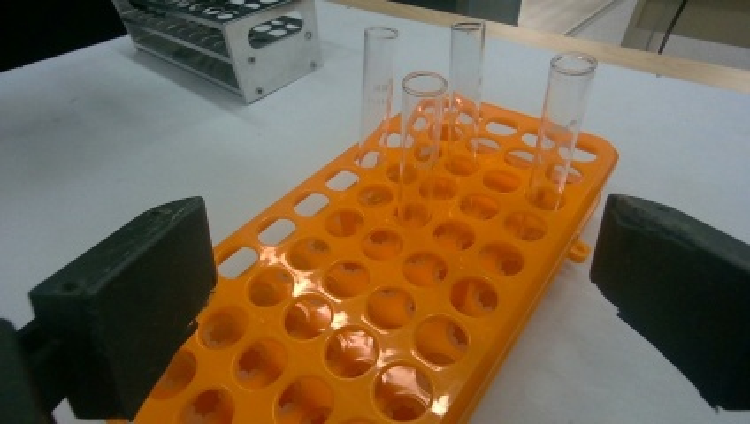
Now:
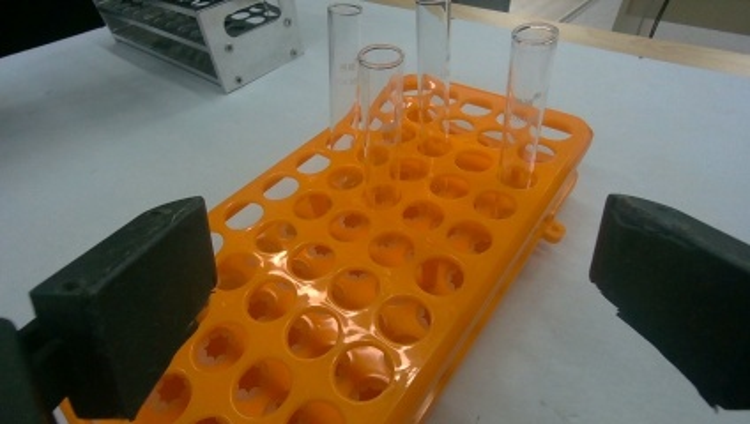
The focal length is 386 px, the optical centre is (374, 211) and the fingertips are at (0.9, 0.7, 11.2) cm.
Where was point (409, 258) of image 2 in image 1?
[442, 278]
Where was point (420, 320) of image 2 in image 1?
[451, 340]
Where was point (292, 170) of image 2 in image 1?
[322, 186]
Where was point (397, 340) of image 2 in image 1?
[434, 360]
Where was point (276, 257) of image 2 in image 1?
[310, 273]
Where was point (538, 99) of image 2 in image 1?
[574, 126]
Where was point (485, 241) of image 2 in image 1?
[513, 260]
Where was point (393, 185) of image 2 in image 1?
[423, 203]
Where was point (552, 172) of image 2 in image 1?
[581, 193]
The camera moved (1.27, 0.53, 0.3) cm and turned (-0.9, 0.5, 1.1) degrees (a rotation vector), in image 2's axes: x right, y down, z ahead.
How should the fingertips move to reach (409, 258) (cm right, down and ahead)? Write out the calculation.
Match in image 1: (442, 278)
Lens distortion: small
Corrected for the turn = (442, 278) rotated by (0.9, -0.5, -1.1) degrees = (440, 270)
Parallax in x = 440 − 409 = 31 px
Pixels from centre = 440 − 374 = 66 px
Depth = (focal length × move right − pixels from centre × move ahead) ÷ parallax = (386 × 1.27 − 66 × 0.3) ÷ 31 = (490.22 − 19.8) ÷ 31 = 470.42 ÷ 31 = 15.2 cm
Right of the camera = (x − centre x) × depth ÷ focal length = (409 − 374) × 15.2 ÷ 386 = 1.4 cm
Down from the camera = (y − centre y) × depth ÷ focal length = (258 − 211) × 15.2 ÷ 386 = 1.9 cm
From the fingertips = (right, down, depth) − fingertips = (1.4, 1.9, 15.2) − (0.9, 0.7, 11.2) = (0.5, 1.2, 4.0) cm
Between the fingers? no
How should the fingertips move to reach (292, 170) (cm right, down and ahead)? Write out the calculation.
Match in image 1: (322, 186)
Lens distortion: small
Corrected for the turn = (322, 186) rotated by (0.9, -0.5, -1.1) degrees = (318, 181)
Parallax in x = 318 − 292 = 26 px
Pixels from centre = 318 − 374 = -56 px
Depth = (focal length × move right − pixels from centre × move ahead) ÷ parallax = (386 × 1.27 − (-56) × 0.3) ÷ 26 = (490.22 − (-16.8)) ÷ 26 = 507.02 ÷ 26 = 19.5 cm
Right of the camera = (x − centre x) × depth ÷ focal length = (292 − 374) × 19.5 ÷ 386 = -4.1 cm
Down from the camera = (y − centre y) × depth ÷ focal length = (170 − 211) × 19.5 ÷ 386 = -2.1 cm
From the fingertips = (right, down, depth) − fingertips = (-4.1, -2.1, 19.5) − (0.9, 0.7, 11.2) = (-5.0, -2.8, 8.3) cm
Between the fingers? no
